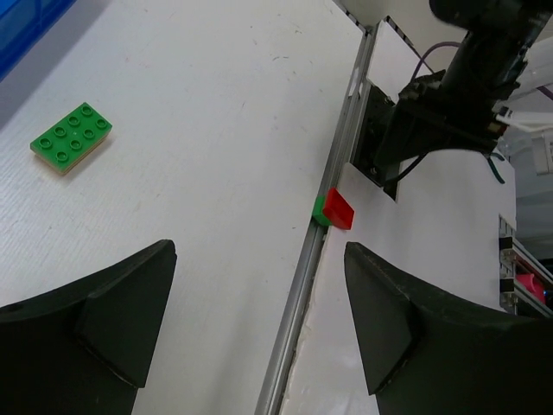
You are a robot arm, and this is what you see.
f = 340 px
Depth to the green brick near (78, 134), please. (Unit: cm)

30.4 centimeters

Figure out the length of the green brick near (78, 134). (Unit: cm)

6.5 centimeters

